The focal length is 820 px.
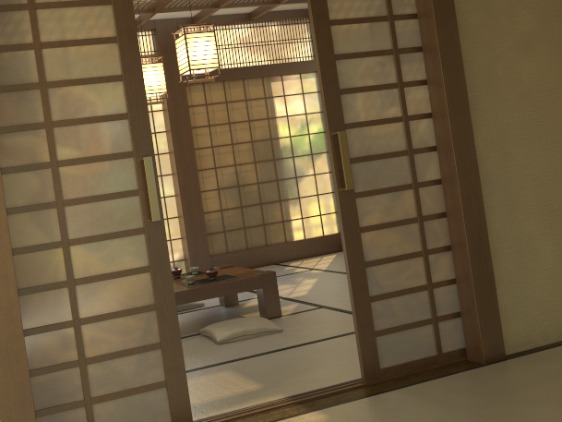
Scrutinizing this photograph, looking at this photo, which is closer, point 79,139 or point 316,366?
point 79,139

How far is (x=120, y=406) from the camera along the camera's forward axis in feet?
12.3

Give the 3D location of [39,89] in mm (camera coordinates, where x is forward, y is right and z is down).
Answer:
(3586, -1087, -547)

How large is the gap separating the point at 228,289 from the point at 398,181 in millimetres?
2198

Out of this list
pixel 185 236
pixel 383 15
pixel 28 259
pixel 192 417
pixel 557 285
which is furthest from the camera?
pixel 185 236

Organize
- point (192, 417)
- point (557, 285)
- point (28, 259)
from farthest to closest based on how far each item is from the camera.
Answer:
point (557, 285), point (192, 417), point (28, 259)

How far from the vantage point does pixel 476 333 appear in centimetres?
440

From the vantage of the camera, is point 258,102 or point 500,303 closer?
point 500,303

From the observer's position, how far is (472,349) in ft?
14.6

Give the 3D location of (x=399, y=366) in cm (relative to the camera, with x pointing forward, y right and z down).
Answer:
(437, 61, 80)

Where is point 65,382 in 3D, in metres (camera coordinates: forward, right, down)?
(3.63, -0.97, 0.77)

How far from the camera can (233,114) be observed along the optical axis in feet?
31.6

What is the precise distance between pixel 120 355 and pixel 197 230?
18.4 ft

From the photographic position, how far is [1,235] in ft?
11.0

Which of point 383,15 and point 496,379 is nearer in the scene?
point 496,379

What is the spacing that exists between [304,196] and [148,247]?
20.6 feet

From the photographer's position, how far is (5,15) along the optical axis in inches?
139

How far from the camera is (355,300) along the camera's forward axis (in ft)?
14.0

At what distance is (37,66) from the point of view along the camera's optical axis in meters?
3.58

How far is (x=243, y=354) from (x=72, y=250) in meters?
1.90

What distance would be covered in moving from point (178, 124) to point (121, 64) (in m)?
5.52

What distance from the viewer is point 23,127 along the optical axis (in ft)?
11.7

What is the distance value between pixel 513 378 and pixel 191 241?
5.67 metres
